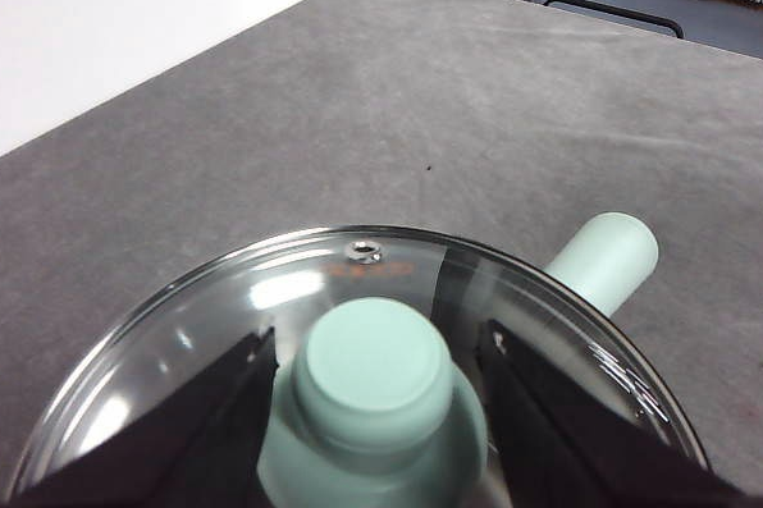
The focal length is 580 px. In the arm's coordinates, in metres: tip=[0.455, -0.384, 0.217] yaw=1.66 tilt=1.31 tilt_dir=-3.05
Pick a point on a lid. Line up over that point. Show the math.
Lid: pixel (218, 330)
Going straight down, the gripper lands at: (384, 341)
Error right in the image ≈ -0.052 m
Error up in the image ≈ 0.039 m
Image right, in the arm's axes = (cos(yaw), sin(yaw)) = (cos(1.66), sin(1.66)) = (-0.089, 0.996)
Image up, in the arm's axes = (-sin(yaw), cos(yaw)) = (-0.996, -0.089)
Move = error right × image right + error up × image up = -0.052 × (-0.089, 0.996) + 0.039 × (-0.996, -0.089) = (-0.034, -0.055) m
Goal = tip + move = (0.455, -0.384) + (-0.034, -0.055) = (0.421, -0.439) m
Length of the move = √((-0.034)² + (-0.055)²) = 0.065 m
Lined up before the move (within 0.02 m)? 0.065 ≥ 0.02, so no
